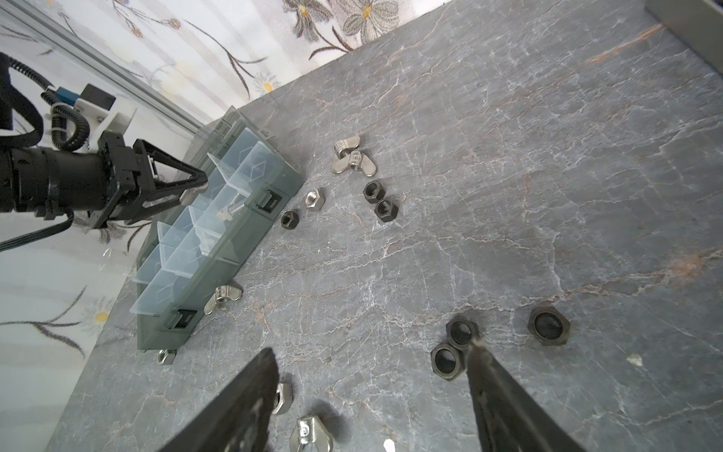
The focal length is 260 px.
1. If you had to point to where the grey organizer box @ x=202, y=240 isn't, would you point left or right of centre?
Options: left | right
right
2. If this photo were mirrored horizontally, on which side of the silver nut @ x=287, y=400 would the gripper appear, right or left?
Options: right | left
left
